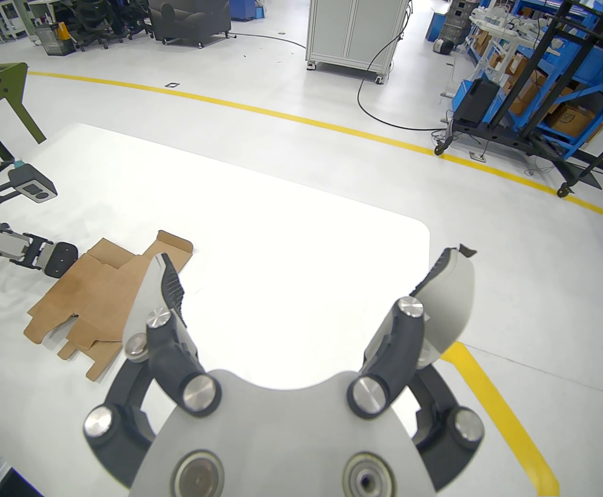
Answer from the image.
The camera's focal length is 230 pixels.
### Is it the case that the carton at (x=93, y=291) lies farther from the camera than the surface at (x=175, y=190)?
No

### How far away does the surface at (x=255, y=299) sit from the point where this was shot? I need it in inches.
14.2 in

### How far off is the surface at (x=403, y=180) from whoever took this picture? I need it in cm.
147.2 cm

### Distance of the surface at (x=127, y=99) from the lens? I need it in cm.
188.3 cm

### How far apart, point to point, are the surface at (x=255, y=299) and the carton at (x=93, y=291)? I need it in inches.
9.6 in

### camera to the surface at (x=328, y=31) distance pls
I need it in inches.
81.6 in

